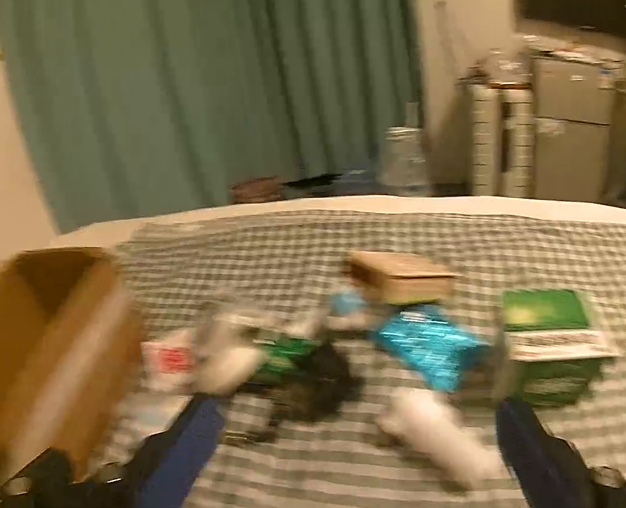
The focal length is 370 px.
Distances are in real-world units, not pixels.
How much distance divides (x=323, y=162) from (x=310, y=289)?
6.349ft

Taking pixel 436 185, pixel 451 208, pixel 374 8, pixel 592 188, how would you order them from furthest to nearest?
pixel 436 185 → pixel 374 8 → pixel 592 188 → pixel 451 208

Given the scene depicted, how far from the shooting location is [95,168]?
101.6 centimetres

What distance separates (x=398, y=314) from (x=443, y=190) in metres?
1.724

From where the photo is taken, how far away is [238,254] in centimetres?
56.3

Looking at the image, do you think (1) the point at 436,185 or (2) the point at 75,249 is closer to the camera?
(2) the point at 75,249

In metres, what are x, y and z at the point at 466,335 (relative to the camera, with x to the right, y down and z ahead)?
(0.158, 0.083, 0.352)

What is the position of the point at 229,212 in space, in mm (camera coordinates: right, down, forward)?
(-161, -82, 694)

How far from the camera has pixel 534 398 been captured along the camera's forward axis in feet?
0.843

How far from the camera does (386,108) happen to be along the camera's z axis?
1.981 m

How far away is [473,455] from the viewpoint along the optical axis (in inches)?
9.30

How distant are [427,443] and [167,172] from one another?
1.333 m

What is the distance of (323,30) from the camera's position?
182.5 centimetres

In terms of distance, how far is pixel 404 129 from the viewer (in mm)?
1558

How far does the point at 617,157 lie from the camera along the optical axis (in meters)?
1.395

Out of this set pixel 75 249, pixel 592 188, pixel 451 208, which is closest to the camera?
pixel 75 249

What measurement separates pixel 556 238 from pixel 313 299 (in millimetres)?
346

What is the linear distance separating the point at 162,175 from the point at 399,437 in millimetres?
1291

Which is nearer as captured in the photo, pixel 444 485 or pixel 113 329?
pixel 444 485

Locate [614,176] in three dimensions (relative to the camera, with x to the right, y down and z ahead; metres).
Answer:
(1.578, -0.477, 1.455)

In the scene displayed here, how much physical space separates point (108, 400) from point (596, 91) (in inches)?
75.75

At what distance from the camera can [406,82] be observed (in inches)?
73.30
